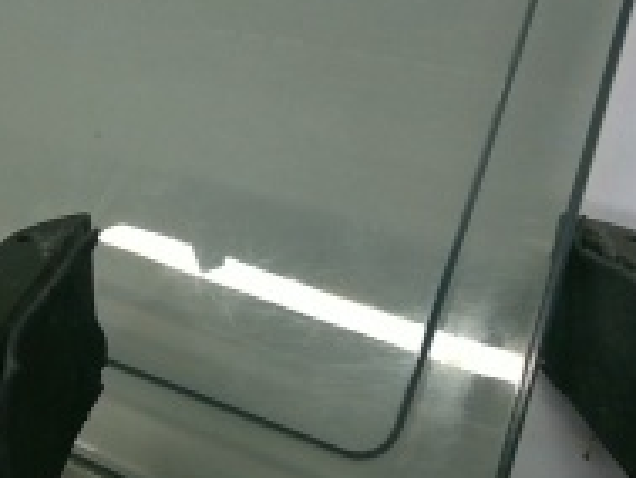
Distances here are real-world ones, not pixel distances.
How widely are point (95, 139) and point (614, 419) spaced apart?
85mm

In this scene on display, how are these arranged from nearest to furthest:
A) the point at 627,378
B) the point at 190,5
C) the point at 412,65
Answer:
the point at 627,378 < the point at 412,65 < the point at 190,5

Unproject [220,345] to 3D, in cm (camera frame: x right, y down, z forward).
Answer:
(-1.3, 1.4, 9.6)

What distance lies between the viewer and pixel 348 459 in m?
0.087

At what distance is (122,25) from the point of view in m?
0.126

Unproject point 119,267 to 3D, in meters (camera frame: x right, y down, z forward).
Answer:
(-0.029, 0.004, 0.105)

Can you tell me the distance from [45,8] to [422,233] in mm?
89

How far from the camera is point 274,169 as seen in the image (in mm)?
102

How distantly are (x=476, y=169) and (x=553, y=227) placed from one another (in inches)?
0.47

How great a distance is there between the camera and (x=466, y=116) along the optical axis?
0.097 meters

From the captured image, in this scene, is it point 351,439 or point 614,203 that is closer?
point 351,439

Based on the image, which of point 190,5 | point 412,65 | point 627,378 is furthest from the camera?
point 190,5

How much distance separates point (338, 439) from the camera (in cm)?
8.8

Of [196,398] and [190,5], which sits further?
[190,5]

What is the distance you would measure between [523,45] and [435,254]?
0.040 m

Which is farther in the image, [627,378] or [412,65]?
[412,65]

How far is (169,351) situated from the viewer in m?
0.097

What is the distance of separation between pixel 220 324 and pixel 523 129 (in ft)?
0.152

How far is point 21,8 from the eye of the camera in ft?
0.452

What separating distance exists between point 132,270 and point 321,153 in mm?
32

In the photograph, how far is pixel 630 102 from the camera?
0.113m

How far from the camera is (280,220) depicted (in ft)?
0.326

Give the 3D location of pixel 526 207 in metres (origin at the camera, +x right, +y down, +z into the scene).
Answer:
(0.025, -0.004, 0.091)
